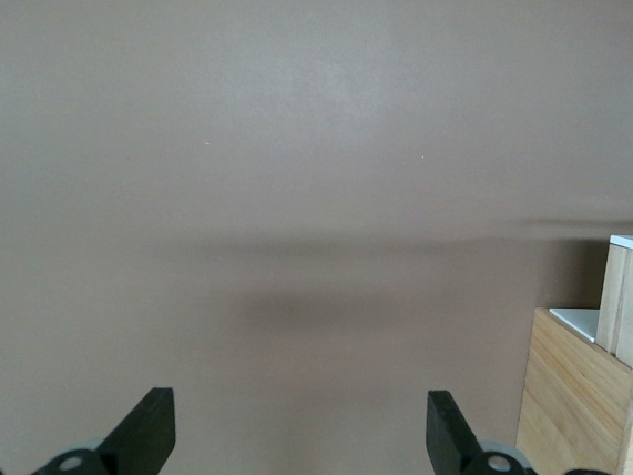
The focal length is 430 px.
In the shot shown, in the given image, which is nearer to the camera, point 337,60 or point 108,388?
point 337,60

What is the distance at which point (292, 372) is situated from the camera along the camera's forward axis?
1.995ft

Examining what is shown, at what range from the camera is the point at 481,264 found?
57.5 cm

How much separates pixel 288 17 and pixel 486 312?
1.516ft

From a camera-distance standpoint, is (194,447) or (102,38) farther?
(194,447)

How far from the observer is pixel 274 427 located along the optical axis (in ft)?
2.054

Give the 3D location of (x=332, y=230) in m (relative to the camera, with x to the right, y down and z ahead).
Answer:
(0.021, -0.009, 0.566)

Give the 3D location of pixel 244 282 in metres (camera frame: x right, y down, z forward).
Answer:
(-0.097, 0.060, 0.582)

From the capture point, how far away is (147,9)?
51.3 centimetres

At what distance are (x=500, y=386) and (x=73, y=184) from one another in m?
0.646

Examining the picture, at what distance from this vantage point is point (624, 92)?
0.529 meters

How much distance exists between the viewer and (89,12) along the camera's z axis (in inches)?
20.24

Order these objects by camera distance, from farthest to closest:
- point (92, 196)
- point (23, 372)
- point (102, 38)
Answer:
point (23, 372) > point (92, 196) > point (102, 38)

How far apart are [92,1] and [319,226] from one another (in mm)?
382

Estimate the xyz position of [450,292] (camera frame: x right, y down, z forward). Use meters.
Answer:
(0.184, 0.075, 0.583)

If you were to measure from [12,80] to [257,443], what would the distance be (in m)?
0.578

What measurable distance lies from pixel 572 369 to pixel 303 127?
17.19 inches

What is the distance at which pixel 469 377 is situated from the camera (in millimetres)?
609

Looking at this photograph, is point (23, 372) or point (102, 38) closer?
point (102, 38)

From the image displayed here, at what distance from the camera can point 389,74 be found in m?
0.526

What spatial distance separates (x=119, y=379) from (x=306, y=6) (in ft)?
1.820

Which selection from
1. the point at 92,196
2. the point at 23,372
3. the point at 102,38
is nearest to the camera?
the point at 102,38

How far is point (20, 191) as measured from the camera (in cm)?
55.8
